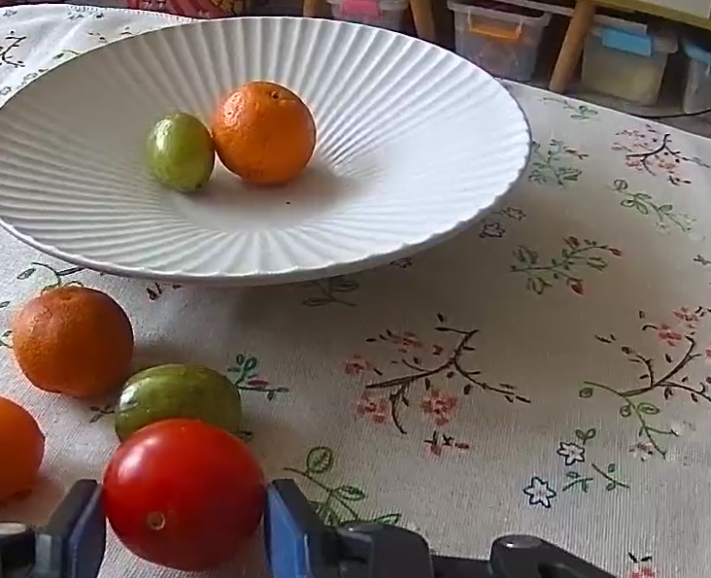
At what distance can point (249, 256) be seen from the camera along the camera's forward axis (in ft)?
0.739

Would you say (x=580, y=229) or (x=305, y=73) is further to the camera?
(x=305, y=73)

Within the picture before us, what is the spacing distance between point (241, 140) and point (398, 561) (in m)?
0.216

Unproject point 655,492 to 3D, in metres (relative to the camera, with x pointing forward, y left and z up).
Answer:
(0.197, -0.092, -0.057)

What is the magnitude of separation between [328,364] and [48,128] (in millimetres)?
160

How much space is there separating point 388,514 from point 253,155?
0.499ft

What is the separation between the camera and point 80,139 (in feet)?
0.937

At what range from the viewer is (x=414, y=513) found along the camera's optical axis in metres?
0.188

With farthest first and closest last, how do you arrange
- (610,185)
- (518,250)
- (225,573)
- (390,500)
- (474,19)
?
(474,19), (610,185), (518,250), (390,500), (225,573)

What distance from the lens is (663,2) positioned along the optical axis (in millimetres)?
1004

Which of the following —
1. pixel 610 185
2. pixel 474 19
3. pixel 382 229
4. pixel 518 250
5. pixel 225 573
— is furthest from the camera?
pixel 474 19

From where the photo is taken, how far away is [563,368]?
9.19 inches

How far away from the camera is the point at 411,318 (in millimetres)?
247

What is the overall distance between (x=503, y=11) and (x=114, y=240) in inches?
42.14

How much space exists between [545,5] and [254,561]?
1142mm

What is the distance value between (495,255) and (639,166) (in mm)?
127

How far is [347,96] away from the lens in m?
0.325

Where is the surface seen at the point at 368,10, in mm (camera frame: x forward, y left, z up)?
(1206, -40, 485)

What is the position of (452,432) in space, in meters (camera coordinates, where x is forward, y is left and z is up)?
(0.210, -0.029, -0.042)

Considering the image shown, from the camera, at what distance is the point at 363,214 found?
0.878 ft

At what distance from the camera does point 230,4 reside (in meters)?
1.278

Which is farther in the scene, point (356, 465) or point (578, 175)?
point (578, 175)
